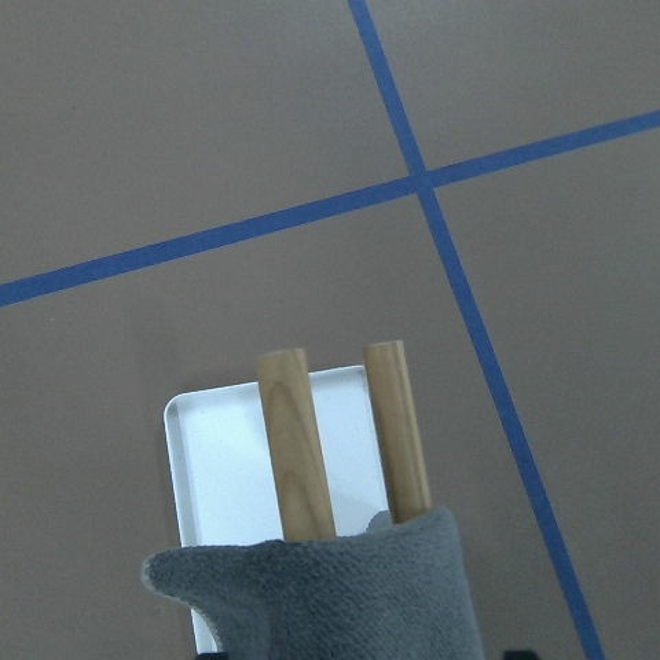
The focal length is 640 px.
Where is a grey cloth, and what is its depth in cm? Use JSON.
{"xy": [378, 594], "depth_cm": 17.6}
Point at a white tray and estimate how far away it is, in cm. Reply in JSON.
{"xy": [216, 439], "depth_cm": 30.4}
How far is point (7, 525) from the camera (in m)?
0.281
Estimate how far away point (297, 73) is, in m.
0.345
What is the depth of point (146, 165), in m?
0.320
